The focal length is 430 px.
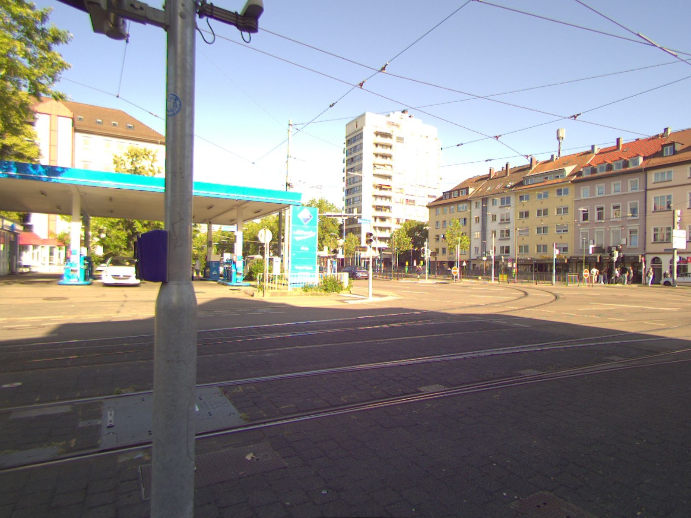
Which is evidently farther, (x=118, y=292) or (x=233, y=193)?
(x=233, y=193)

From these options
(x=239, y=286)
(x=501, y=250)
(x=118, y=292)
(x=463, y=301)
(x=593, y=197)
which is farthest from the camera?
(x=501, y=250)

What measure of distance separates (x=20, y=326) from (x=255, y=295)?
853cm

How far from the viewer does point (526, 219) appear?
2726 inches

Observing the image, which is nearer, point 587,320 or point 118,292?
point 587,320

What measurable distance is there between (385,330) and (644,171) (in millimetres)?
59987

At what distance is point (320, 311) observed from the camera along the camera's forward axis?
39.8 ft

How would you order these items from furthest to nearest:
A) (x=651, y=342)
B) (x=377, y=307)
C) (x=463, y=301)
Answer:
(x=463, y=301), (x=377, y=307), (x=651, y=342)

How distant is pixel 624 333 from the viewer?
8.48 metres

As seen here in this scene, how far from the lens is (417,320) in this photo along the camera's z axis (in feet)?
32.8

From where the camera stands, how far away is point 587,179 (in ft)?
198

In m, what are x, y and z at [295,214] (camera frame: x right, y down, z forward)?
(-2.32, -1.96, 19.80)

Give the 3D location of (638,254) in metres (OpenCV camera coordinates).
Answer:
(35.62, -0.52, 50.42)

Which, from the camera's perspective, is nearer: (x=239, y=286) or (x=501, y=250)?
(x=239, y=286)

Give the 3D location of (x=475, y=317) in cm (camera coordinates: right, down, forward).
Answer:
(338, 146, 1095)

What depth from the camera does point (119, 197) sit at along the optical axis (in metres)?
25.0

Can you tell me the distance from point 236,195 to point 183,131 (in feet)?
71.2

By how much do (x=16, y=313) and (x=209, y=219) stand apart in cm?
2264

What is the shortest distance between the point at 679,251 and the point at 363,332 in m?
57.7

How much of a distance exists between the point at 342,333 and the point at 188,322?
3.78 metres

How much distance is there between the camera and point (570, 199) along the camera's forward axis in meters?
62.4

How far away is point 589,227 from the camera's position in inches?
2357

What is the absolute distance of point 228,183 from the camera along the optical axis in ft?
73.7
